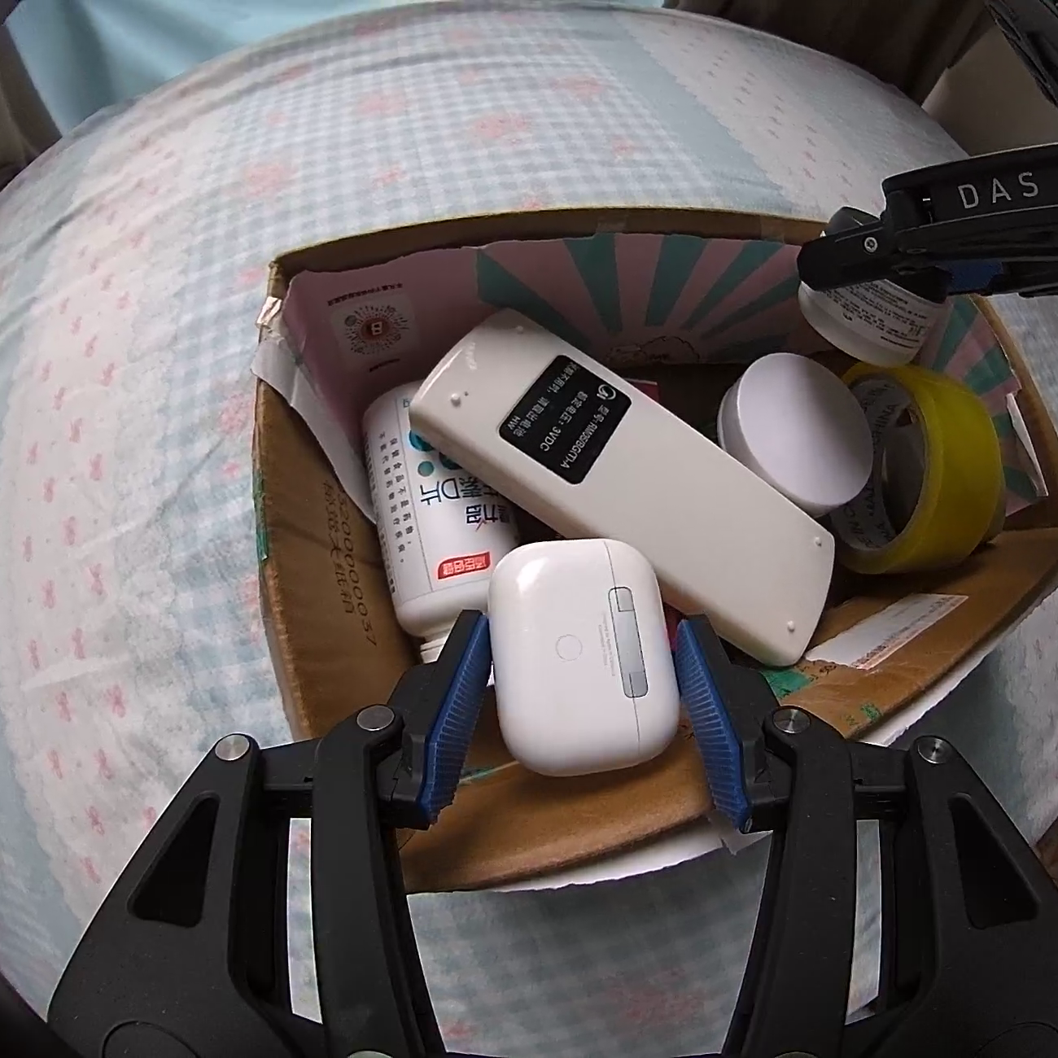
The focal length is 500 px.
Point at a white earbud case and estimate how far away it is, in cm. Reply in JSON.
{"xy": [588, 696], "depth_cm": 10.5}
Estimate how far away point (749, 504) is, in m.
0.161
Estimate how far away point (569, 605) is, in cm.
11.3
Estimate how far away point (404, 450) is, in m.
0.168
